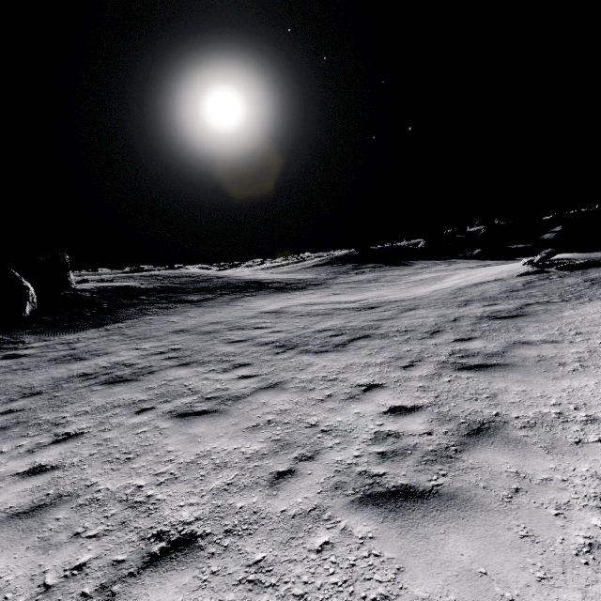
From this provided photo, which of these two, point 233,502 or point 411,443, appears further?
point 411,443

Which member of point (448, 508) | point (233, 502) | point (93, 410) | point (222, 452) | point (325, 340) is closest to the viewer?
point (448, 508)

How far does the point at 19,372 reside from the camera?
1069 cm

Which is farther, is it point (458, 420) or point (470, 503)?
point (458, 420)

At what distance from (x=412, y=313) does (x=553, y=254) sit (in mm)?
9063

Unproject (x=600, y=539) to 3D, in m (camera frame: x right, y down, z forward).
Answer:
(2.43, 1.93, 2.43)

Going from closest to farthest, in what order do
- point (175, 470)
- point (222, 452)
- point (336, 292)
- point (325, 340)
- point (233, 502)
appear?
1. point (233, 502)
2. point (175, 470)
3. point (222, 452)
4. point (325, 340)
5. point (336, 292)

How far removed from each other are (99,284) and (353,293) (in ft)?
74.6

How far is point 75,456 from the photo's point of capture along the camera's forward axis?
4891 mm

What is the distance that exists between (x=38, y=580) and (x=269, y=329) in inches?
411

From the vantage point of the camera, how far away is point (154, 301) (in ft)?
71.6

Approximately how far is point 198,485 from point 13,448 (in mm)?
4339

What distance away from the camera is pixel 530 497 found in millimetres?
2961

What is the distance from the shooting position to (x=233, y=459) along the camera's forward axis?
4.24 metres

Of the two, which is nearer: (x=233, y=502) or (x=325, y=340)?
(x=233, y=502)

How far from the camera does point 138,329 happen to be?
618 inches

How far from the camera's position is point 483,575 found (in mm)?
2297

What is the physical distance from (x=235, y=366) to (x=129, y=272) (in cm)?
4621

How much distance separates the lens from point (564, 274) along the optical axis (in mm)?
12633

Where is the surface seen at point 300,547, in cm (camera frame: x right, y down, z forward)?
(0, 226, 275)

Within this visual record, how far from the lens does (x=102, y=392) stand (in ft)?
25.8

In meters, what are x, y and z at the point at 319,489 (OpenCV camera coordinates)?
(0.22, 2.17, 3.44)

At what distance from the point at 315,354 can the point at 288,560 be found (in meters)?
6.29
